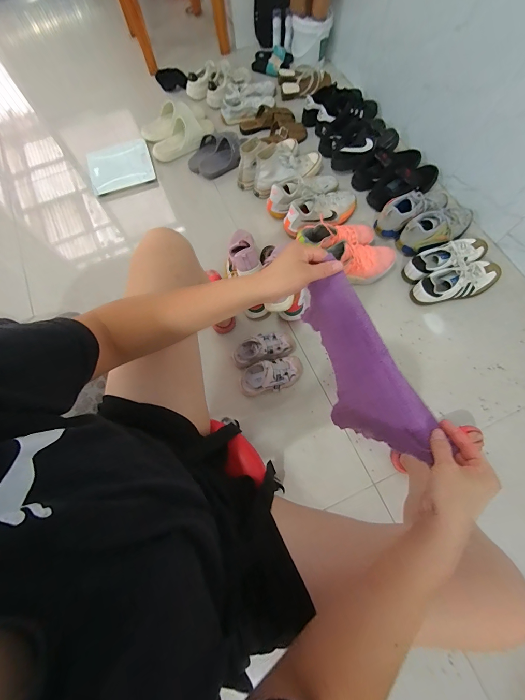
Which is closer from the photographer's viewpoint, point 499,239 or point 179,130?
point 499,239

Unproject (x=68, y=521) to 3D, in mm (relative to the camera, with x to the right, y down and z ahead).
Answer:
(-134, 118, 203)

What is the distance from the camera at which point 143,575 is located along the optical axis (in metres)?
0.224

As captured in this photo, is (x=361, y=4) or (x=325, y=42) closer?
(x=361, y=4)

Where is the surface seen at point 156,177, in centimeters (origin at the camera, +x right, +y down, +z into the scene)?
(-48.0, -78.3, 132.8)

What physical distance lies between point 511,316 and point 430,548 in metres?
1.055

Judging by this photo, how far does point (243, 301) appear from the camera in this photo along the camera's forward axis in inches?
16.22

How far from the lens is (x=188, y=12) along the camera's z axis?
6.053 feet

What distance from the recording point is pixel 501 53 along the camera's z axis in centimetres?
89.4

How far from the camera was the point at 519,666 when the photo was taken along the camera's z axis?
76.2cm

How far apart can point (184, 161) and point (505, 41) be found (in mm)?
1191

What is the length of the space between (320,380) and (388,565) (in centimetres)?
66.1

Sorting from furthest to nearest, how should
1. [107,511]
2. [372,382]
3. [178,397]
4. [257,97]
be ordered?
[257,97]
[178,397]
[372,382]
[107,511]

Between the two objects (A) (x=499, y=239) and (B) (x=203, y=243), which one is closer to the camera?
(A) (x=499, y=239)

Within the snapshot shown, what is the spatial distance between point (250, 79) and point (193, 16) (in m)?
0.818

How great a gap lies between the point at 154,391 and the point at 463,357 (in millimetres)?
975

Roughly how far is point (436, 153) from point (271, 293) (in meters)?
1.312

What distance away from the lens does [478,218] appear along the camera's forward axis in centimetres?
113.5

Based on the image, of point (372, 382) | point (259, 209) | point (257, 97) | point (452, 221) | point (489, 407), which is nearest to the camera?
point (372, 382)

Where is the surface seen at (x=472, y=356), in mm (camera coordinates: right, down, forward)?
(704, 23, 980)

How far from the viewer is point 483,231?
1127 millimetres

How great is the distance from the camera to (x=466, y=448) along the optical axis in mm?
366

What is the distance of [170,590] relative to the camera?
0.235 meters
